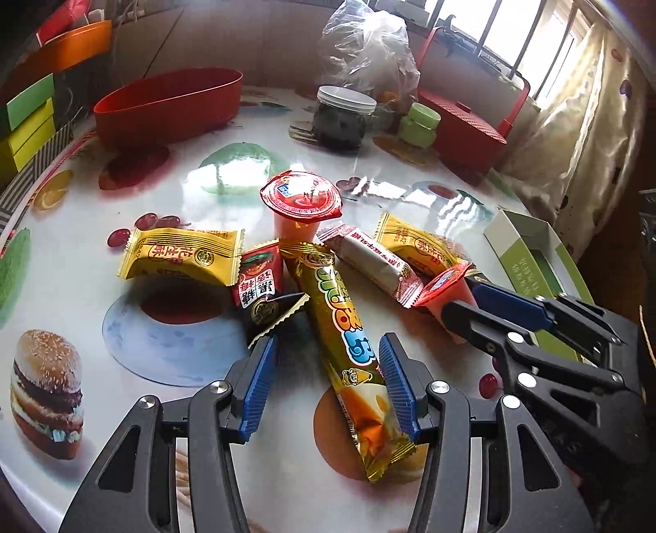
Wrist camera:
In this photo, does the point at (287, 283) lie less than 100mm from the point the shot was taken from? no
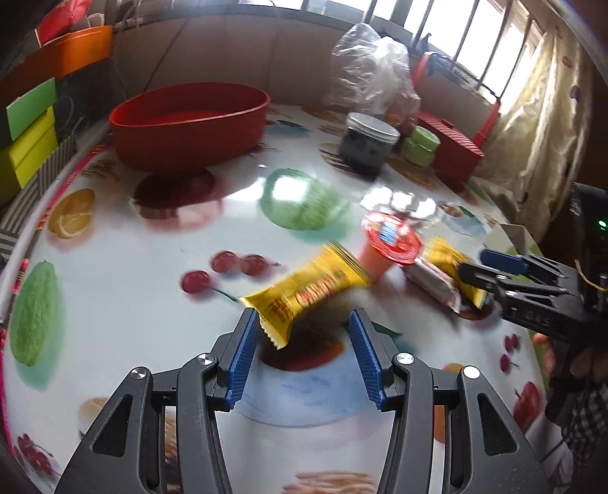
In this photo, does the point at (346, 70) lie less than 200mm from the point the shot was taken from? no
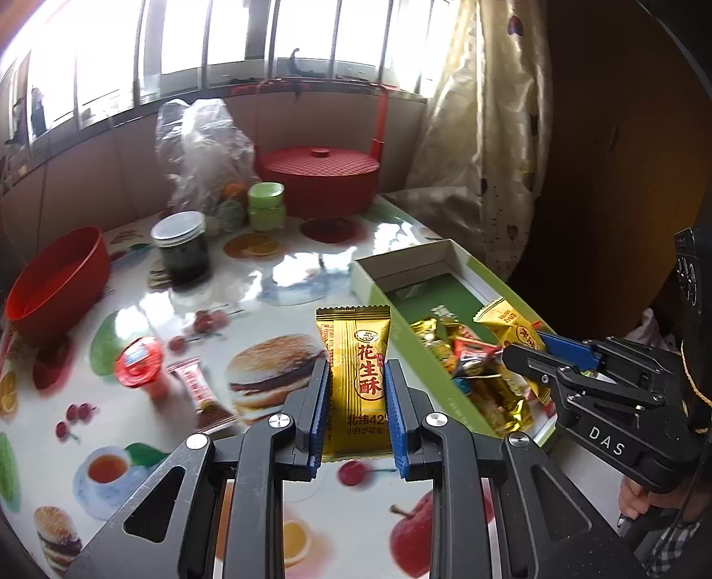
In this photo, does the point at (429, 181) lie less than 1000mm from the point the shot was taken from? yes
